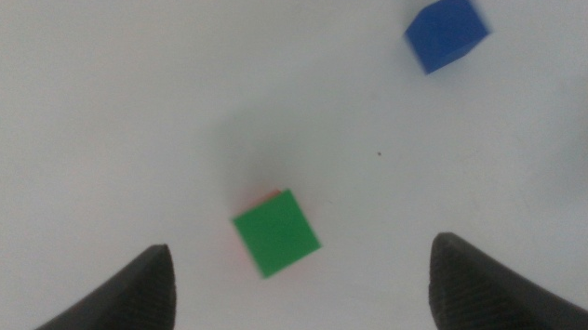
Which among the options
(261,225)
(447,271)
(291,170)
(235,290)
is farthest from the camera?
(291,170)

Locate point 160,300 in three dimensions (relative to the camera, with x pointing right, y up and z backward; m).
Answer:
(-0.034, -0.034, -0.107)

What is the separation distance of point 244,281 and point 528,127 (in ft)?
1.100

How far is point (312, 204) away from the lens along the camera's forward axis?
1.379 feet

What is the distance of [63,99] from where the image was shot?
431mm

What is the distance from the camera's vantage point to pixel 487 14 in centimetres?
47.2

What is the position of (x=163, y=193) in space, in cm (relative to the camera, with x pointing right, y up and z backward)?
(-12.8, -2.8, -41.5)

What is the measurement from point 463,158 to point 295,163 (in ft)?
0.573

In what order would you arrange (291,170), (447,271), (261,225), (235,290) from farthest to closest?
(291,170) → (235,290) → (261,225) → (447,271)

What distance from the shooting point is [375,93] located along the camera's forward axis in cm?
44.7

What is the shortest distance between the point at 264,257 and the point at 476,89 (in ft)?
1.004

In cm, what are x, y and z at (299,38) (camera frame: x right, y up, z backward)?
(0.6, 13.7, -45.7)

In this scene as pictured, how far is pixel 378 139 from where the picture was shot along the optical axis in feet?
1.434

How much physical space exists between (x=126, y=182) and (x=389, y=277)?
273mm

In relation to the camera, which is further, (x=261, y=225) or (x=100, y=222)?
(x=100, y=222)

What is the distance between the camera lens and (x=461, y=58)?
0.459 meters

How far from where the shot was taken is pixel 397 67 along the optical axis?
0.454m

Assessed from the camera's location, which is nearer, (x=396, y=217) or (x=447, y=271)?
(x=447, y=271)

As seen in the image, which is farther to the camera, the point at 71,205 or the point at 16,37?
the point at 16,37

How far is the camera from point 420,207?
423mm

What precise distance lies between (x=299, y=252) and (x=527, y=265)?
0.852 feet

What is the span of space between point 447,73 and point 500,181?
0.126 m

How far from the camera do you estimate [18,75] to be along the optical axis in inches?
17.09
